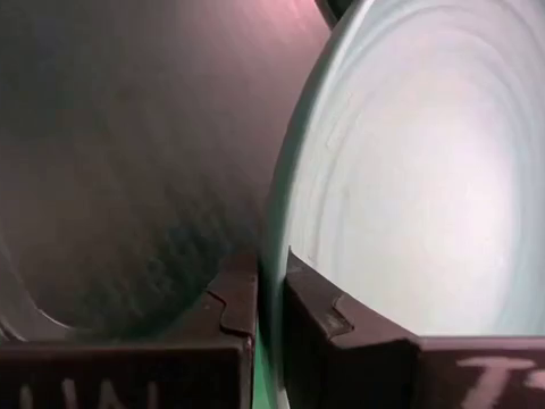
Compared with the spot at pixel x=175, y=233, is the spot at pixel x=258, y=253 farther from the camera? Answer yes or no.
no

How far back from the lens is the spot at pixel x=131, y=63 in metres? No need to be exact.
0.25

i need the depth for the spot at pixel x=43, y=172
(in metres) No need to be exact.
0.21

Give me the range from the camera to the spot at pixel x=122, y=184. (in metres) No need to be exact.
0.23

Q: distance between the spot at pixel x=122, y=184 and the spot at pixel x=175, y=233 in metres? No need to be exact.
0.05

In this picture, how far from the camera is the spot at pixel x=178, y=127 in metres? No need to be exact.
0.26

